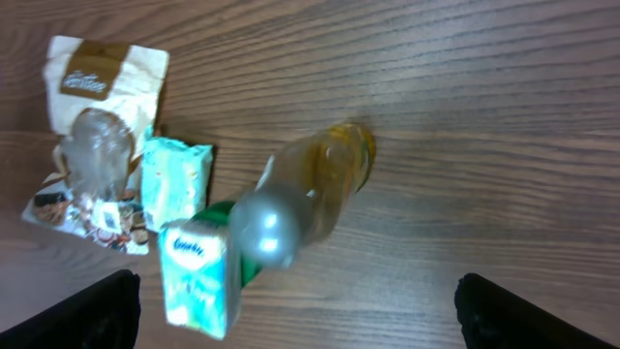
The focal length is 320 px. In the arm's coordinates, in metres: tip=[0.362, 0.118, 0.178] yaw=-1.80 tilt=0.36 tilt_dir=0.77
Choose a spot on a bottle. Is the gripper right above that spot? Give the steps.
Bottle: at (285, 214)
Going straight down, the gripper lands at: (374, 166)
Gap right in the picture ≈ -0.016 m
Gap up in the picture ≈ 0.013 m (as if seen from straight overhead; perspective puts the point's pixel below the landing spot)
Picture right, in the arm's axes = (cos(yaw), sin(yaw)) = (cos(-1.80), sin(-1.80)) = (-0.227, -0.974)
Picture up, in the arm's axes = (-sin(yaw), cos(yaw)) = (0.974, -0.227)
Move = gap right * picture right + gap up * picture up = -0.016 * (-0.227, -0.974) + 0.013 * (0.974, -0.227) = (0.016, 0.013) m
New position = tip + move = (0.362, 0.118) + (0.016, 0.013) = (0.378, 0.131) m
Length of the move = sqrt(0.016^2 + 0.013^2) = 0.021 m
Lined up (within 0.02 m)? 0.021 >= 0.02, so no
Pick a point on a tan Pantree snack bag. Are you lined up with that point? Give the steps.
Tan Pantree snack bag: at (104, 77)
Going straight down, the gripper lands at: (374, 166)
Gap right in the picture ≈ -0.266 m
Gap up in the picture ≈ 0.076 m
Picture right, in the arm's axes = (cos(yaw), sin(yaw)) = (cos(-1.80), sin(-1.80)) = (-0.227, -0.974)
Picture up, in the arm's axes = (-sin(yaw), cos(yaw)) = (0.974, -0.227)
Move = gap right * picture right + gap up * picture up = -0.266 * (-0.227, -0.974) + 0.076 * (0.974, -0.227) = (0.134, 0.242) m
New position = tip + move = (0.362, 0.118) + (0.134, 0.242) = (0.496, 0.360) m
Length of the move = sqrt(0.134^2 + 0.242^2) = 0.277 m
Lined up (within 0.02 m)? 0.277 >= 0.02, so no
